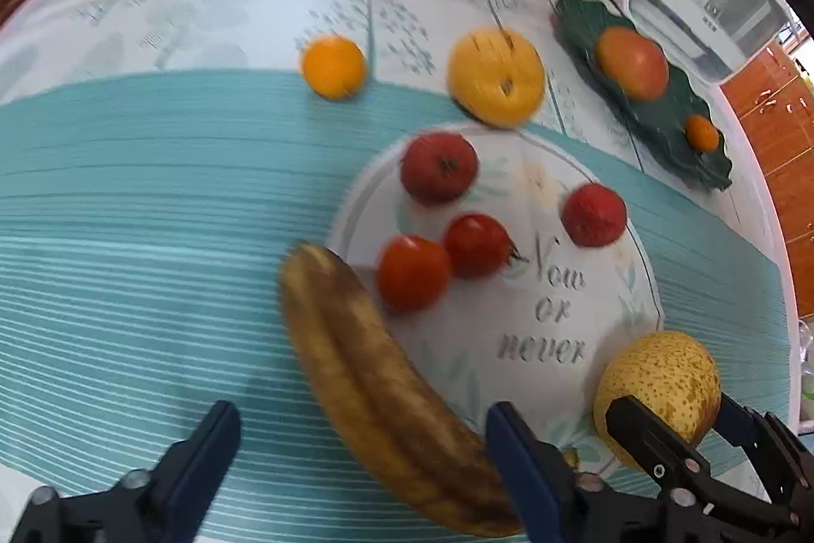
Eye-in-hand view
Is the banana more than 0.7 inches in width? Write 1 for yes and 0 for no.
1
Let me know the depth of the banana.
From the lens, the banana is about 4.1 inches away.
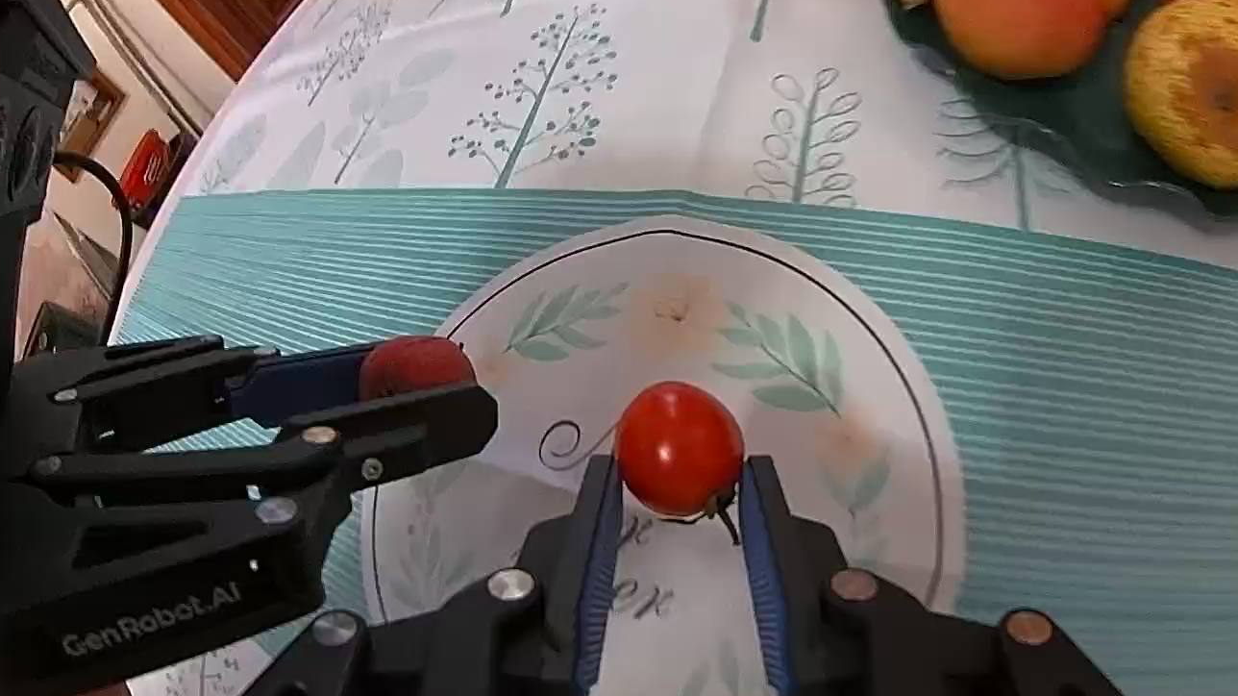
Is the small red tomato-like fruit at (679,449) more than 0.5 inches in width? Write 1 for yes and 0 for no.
1
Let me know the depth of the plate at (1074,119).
From the lens, the plate at (1074,119) is about 6.6 inches away.
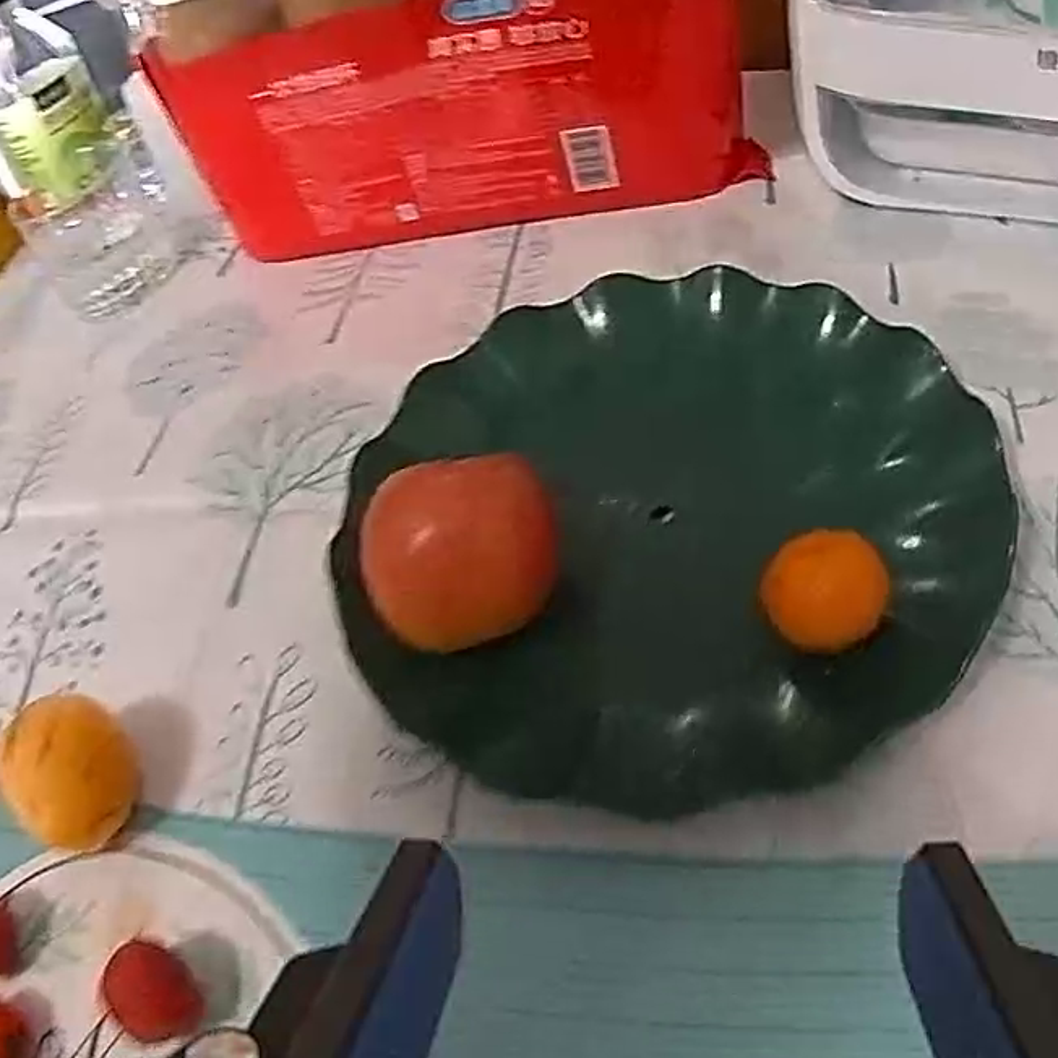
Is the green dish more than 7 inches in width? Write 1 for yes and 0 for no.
1
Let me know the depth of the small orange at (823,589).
From the lens, the small orange at (823,589) is about 11.5 inches away.
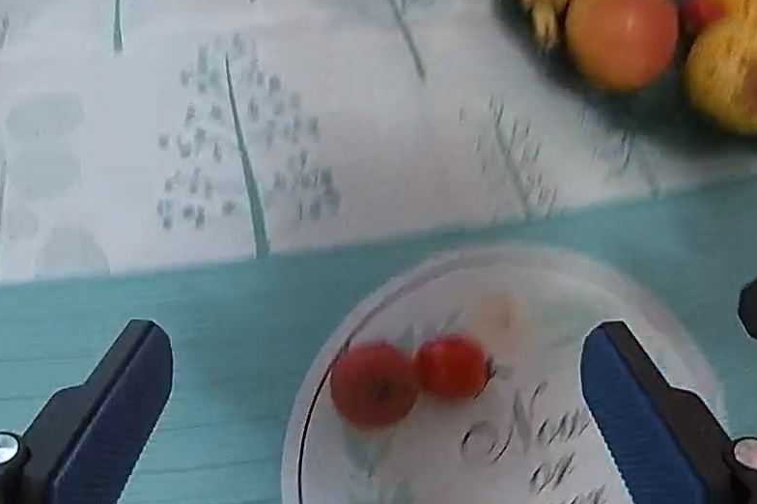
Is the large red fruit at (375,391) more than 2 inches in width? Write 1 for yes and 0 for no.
0
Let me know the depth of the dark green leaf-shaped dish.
From the lens, the dark green leaf-shaped dish is about 12.1 inches away.
